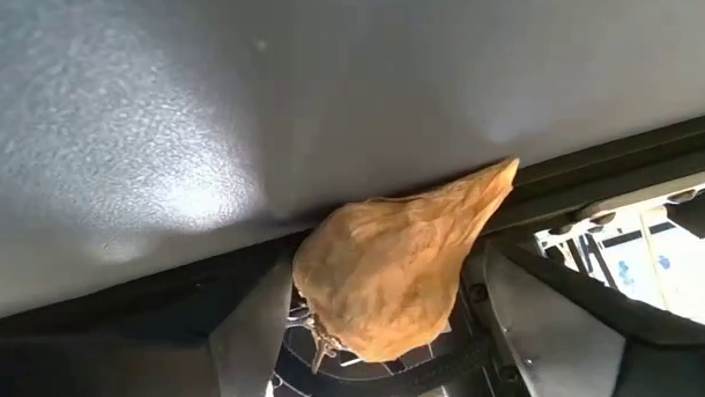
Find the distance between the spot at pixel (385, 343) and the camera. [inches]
3.9 inches from the camera.
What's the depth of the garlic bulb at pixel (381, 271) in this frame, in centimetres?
About 9.7 centimetres from the camera.
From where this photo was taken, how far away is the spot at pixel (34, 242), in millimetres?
I'd estimate 82 millimetres.
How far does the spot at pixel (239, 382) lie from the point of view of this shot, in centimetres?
7.1 centimetres from the camera.
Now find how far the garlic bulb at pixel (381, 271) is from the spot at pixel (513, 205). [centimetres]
Just about 6.5 centimetres.
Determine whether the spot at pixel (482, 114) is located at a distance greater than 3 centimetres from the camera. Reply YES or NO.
YES
